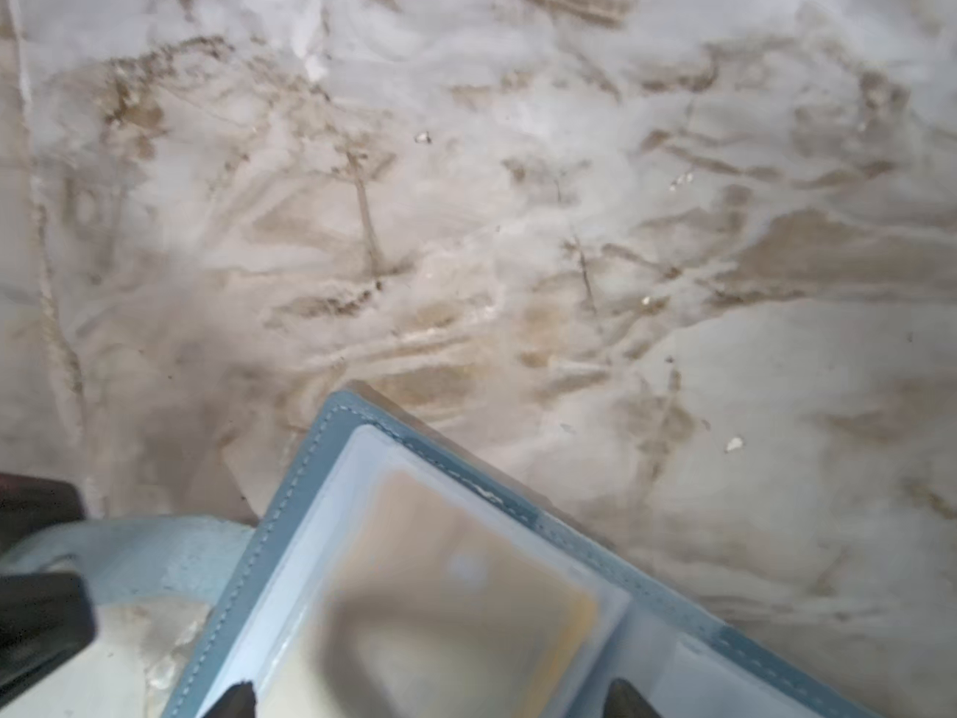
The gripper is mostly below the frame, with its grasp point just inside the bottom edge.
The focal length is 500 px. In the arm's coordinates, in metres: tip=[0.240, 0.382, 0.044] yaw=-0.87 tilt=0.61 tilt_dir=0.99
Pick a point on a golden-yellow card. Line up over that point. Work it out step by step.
Golden-yellow card: at (445, 640)
Spot straight below the gripper: (439, 673)
Offset right in the image ~ 0.002 m
Offset up in the image ~ 0.007 m
Image right, in the arm's axes = (cos(yaw), sin(yaw)) = (cos(-0.87), sin(-0.87)) = (0.645, -0.764)
Image up, in the arm's axes = (-sin(yaw), cos(yaw)) = (0.764, 0.645)
Move = offset right * image right + offset up * image up = 0.002 * (0.645, -0.764) + 0.007 * (0.764, 0.645) = (0.007, 0.003) m
New position = tip + move = (0.240, 0.382) + (0.007, 0.003) = (0.247, 0.385) m
Length of the move = sqrt(0.007**2 + 0.003**2) = 0.008 m
Lined up already (within 0.02 m)? 0.008 < 0.02, so yes
